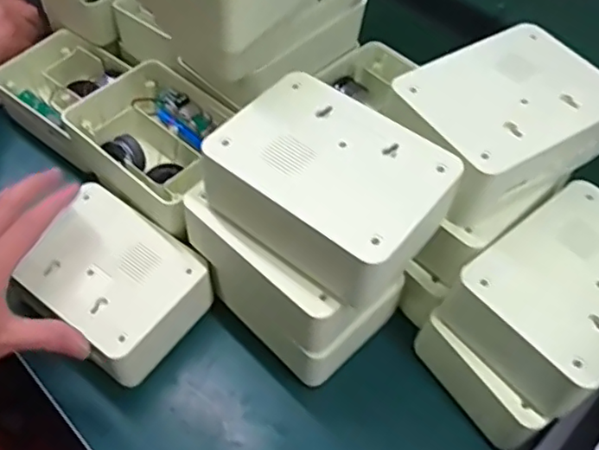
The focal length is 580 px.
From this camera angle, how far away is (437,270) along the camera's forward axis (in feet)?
1.49

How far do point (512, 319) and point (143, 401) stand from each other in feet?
0.88

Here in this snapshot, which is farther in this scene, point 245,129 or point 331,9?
point 331,9

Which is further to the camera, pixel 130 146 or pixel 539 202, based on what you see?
pixel 130 146

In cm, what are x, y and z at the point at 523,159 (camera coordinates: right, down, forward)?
(14.0, -4.1, 37.3)

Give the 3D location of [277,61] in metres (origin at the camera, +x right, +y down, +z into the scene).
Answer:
(-0.018, -0.130, 0.462)

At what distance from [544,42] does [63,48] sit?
0.46m

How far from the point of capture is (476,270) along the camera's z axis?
39.1 centimetres

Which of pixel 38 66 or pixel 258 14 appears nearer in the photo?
pixel 258 14

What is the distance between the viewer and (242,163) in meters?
0.36

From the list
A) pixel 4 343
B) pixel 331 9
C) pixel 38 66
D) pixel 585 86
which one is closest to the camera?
pixel 4 343

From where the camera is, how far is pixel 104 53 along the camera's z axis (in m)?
0.59

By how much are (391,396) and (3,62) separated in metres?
0.49

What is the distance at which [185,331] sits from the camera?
1.533ft

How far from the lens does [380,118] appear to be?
0.39m

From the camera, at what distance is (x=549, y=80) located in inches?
16.37

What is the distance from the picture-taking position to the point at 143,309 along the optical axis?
16.36 inches

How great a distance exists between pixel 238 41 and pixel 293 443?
0.29 meters

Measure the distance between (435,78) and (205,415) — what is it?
296 mm

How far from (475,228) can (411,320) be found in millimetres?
101

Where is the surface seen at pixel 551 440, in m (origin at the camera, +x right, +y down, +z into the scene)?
(0.184, 0.158, 0.439)

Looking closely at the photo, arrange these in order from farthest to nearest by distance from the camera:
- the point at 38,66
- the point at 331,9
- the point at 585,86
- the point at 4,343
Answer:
1. the point at 38,66
2. the point at 331,9
3. the point at 585,86
4. the point at 4,343

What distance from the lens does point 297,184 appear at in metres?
0.35
